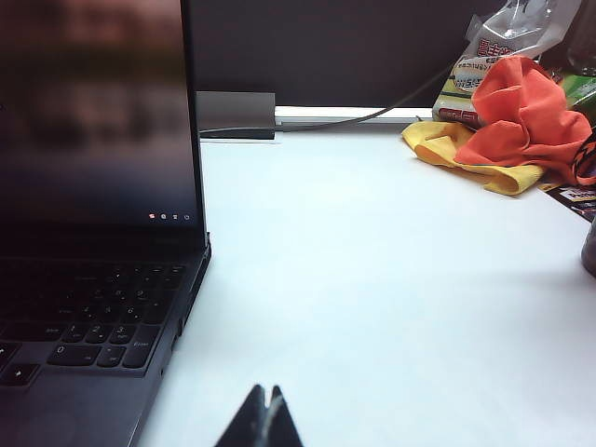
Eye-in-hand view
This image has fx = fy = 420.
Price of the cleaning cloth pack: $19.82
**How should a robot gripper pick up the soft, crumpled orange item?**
Pinch a fold and lift gently.

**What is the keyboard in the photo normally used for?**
It is used for typing text and numbers into a computer.

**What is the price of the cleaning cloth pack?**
$19.82

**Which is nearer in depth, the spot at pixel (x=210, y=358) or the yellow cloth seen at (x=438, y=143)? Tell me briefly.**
It looks like the spot at pixel (x=210, y=358) is nearer.

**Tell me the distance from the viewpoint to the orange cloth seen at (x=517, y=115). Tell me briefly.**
Maybe 579 millimeters.

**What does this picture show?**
A dark laptop stands open on the left of a white table, with orange and yellow cloths and plastic packaging at the back right, and the tip of a dark gripper at the bottom edge.

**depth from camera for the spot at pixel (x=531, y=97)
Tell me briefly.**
Roughly 585 millimeters.

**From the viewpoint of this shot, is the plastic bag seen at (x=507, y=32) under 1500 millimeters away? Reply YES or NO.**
YES

